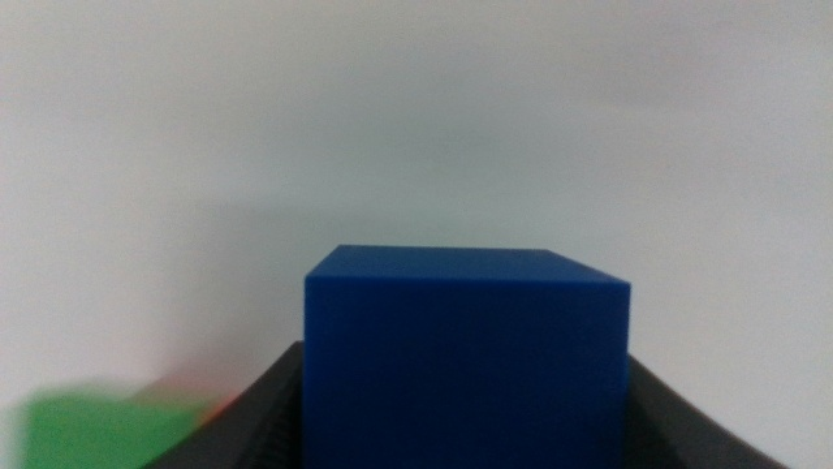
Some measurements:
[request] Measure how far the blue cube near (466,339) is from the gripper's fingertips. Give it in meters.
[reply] 0.025
